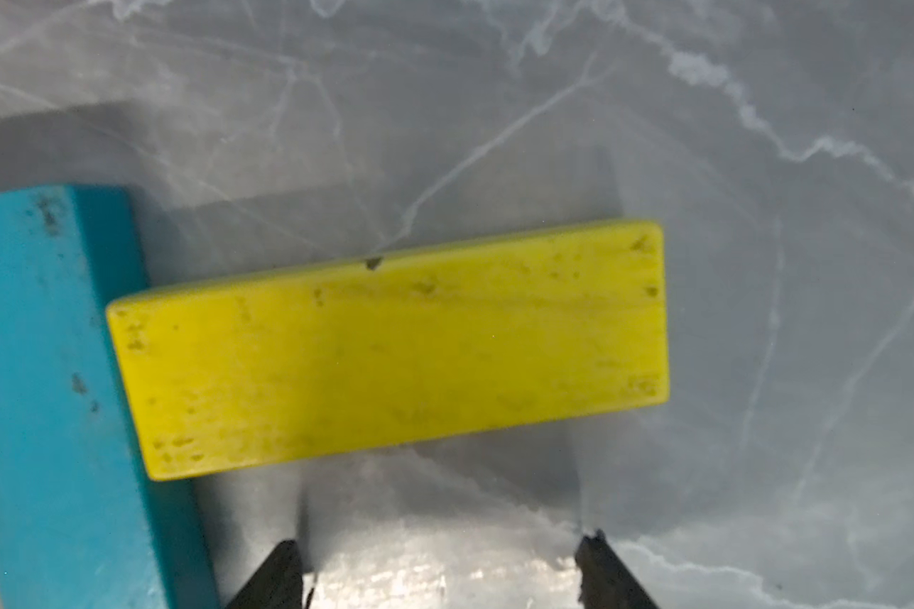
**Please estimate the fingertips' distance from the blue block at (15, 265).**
~90 millimetres

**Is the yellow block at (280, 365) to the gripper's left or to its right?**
Left

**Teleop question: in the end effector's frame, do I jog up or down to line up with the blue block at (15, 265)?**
Up

